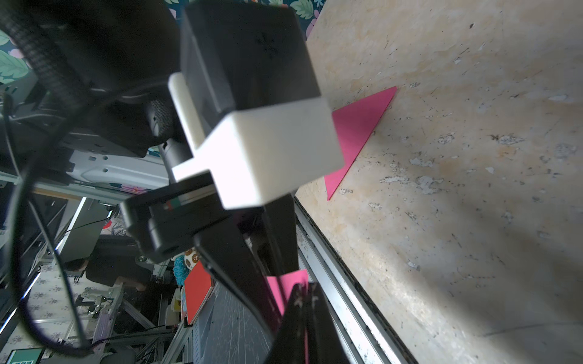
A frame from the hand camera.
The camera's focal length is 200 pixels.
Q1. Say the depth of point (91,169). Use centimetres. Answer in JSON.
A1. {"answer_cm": 29.8}

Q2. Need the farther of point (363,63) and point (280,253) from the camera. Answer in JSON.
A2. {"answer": "point (363,63)"}

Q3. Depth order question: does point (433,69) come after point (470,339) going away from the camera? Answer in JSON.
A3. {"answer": true}

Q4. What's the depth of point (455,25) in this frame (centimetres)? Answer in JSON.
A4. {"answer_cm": 27.6}

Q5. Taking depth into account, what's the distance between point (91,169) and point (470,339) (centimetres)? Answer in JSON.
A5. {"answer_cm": 49.2}

